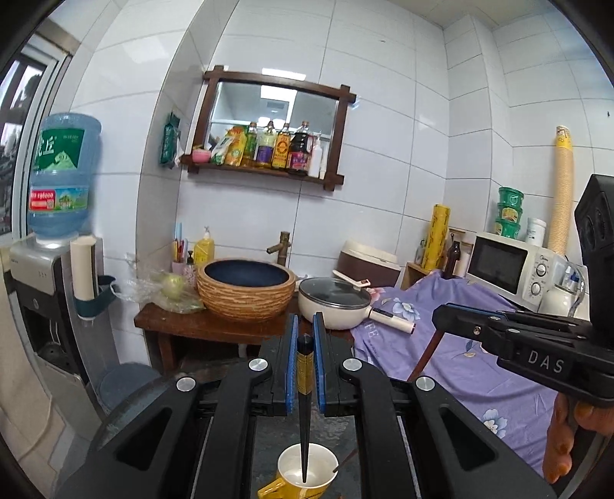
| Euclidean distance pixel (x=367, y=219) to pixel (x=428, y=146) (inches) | 25 |
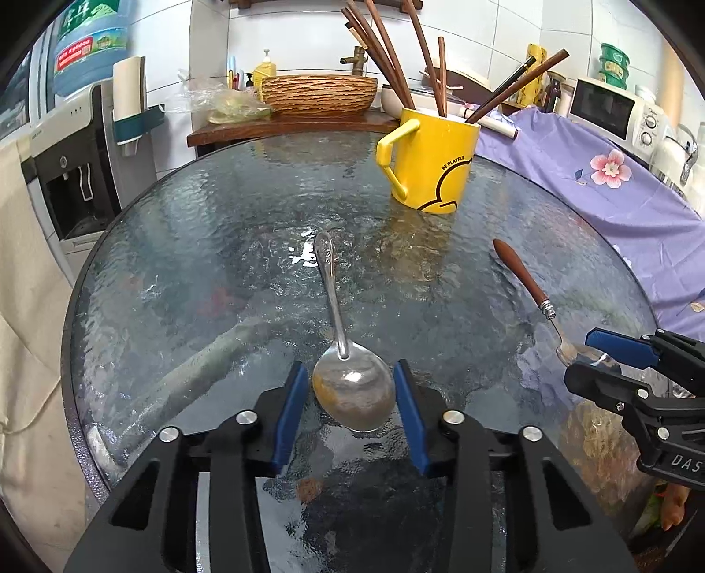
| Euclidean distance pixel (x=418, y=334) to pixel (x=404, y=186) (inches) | 7 |
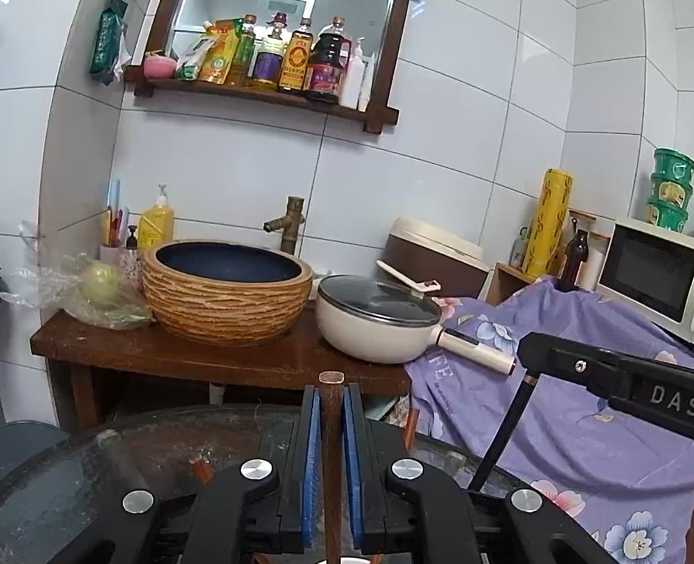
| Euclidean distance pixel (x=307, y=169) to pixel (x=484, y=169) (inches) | 23 |
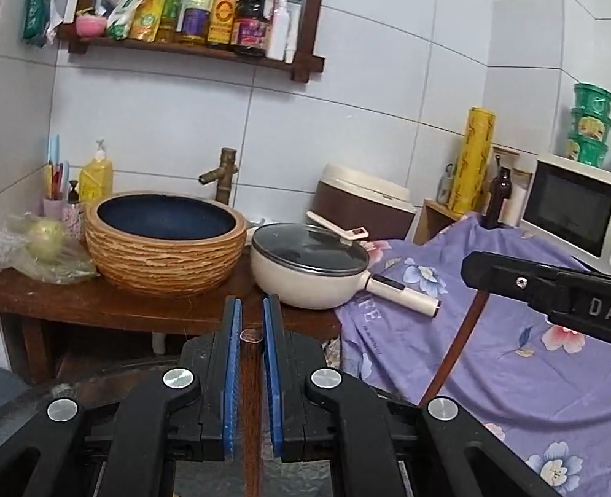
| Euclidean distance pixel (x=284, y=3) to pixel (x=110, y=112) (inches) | 23 |
